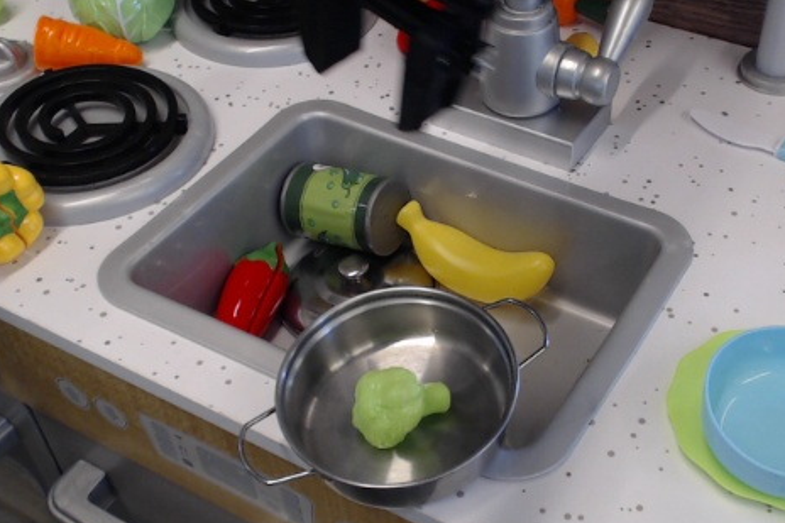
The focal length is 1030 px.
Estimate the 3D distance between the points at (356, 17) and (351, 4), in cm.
0.9
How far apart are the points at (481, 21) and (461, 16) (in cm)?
1.7
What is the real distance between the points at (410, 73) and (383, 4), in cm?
2.8
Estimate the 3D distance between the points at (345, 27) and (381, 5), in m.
0.043
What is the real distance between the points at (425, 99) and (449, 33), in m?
0.029
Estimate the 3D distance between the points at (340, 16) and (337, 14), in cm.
0.3
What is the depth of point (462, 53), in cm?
37.1
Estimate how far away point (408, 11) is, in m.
0.379
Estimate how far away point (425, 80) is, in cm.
37.8
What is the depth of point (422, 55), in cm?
37.1
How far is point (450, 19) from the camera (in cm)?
36.8
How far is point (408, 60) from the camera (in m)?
0.377
